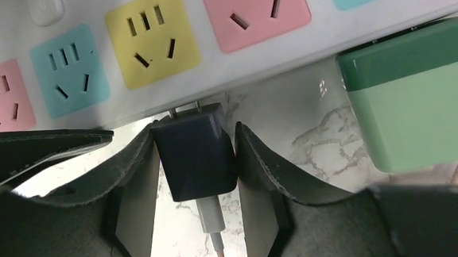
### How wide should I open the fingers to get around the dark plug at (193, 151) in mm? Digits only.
29

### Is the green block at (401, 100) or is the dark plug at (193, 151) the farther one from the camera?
dark plug

